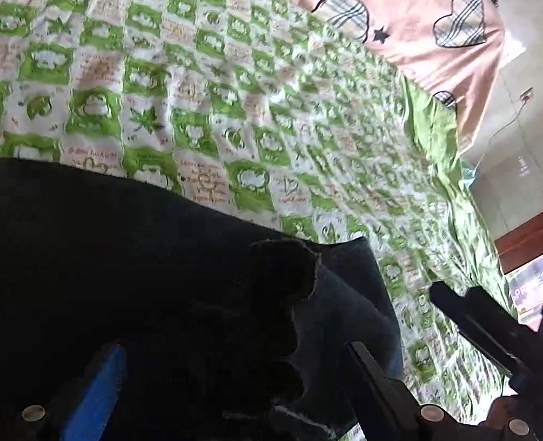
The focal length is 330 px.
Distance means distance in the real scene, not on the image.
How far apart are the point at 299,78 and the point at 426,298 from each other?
1.068ft

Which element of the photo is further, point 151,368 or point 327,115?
point 327,115

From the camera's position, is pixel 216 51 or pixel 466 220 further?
pixel 466 220

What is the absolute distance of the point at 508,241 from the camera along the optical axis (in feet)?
5.610

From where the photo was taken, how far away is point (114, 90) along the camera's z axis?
0.682 feet

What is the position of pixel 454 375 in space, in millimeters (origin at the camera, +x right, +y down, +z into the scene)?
(228, 177, 327)

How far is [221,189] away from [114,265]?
4.77 inches

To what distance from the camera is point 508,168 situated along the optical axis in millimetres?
1721

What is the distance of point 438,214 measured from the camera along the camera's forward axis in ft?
1.795

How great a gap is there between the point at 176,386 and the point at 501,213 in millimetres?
2243

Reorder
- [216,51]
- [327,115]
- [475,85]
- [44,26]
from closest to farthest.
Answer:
1. [44,26]
2. [216,51]
3. [327,115]
4. [475,85]

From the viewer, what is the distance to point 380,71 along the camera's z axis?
623mm

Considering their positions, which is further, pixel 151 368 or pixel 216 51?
pixel 216 51

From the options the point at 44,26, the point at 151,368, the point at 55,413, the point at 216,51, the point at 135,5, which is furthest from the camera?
the point at 216,51

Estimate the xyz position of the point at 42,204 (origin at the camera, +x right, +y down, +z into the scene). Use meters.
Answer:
(-0.095, -0.009, 0.116)

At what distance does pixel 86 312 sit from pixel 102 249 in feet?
0.088

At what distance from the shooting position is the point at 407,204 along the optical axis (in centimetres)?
46.3

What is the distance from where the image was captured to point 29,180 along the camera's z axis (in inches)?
4.64

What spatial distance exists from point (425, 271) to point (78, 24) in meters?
0.451

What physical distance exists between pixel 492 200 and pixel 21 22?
2306mm

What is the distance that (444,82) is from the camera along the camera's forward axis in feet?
2.581

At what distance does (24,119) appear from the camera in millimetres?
153

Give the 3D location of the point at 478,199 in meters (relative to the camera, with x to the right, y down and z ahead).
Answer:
(1.364, -0.170, 1.881)
